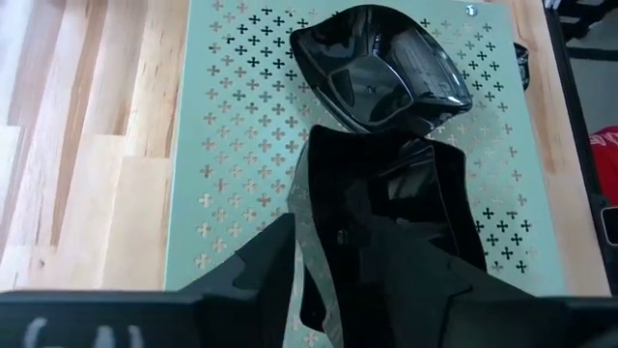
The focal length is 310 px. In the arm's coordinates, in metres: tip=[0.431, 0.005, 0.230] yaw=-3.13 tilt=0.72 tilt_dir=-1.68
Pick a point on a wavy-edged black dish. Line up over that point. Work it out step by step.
Wavy-edged black dish: pixel (384, 78)
Going straight down, the gripper lands at: (333, 238)
Gap right in the image ≈ 0.037 m
Gap up in the image ≈ 0.101 m
Image right, in the arm's axes = (cos(yaw), sin(yaw)) = (cos(-3.13), sin(-3.13)) = (-1.000, -0.012)
Image up, in the arm's axes = (-sin(yaw), cos(yaw)) = (0.012, -1.000)
Move = gap right · image right + gap up · image up = 0.037 · (-1.000, -0.012) + 0.101 · (0.012, -1.000) = (-0.036, -0.101) m
Goal = tip + move = (0.431, 0.005) + (-0.036, -0.101) = (0.395, -0.096) m
Length of the move = √((-0.036)² + (-0.101)²) = 0.107 m
Lined up already (within 0.02 m)? 0.107 ≥ 0.02, so no
